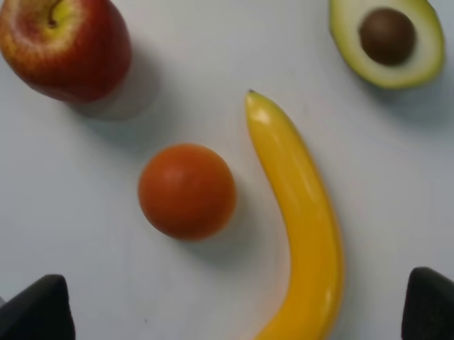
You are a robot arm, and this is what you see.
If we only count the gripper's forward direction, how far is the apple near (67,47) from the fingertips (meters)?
0.166 m more.

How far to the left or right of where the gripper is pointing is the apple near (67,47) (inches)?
I'd say 3.8 in to the left.

